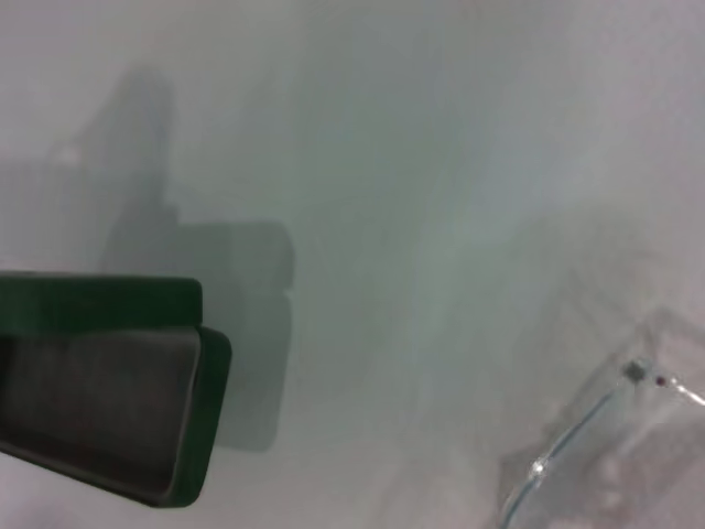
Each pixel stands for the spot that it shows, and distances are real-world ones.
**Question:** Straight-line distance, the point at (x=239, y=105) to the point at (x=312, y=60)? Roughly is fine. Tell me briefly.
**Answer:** Roughly 5 centimeters.

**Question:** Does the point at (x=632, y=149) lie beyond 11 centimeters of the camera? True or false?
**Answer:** true

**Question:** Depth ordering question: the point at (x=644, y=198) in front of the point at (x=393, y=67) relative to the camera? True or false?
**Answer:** true

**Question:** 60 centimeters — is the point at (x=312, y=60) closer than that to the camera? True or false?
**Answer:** true

